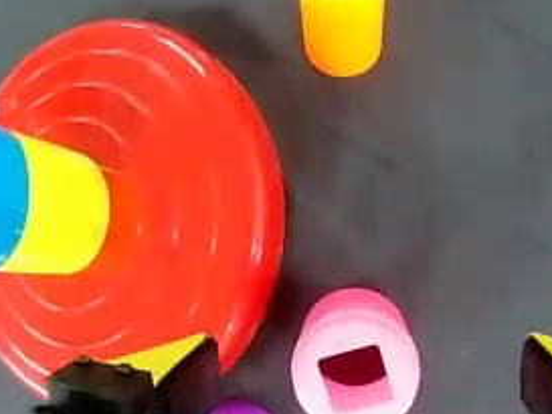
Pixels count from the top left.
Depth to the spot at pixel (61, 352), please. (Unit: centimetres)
~15.2 cm

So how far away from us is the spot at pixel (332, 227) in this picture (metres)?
~0.162 m

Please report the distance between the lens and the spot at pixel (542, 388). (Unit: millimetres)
~85 mm

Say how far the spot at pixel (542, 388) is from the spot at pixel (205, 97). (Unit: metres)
~0.142 m

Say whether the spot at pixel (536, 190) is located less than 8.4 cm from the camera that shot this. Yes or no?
no

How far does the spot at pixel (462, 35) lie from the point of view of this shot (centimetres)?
~16.0 cm

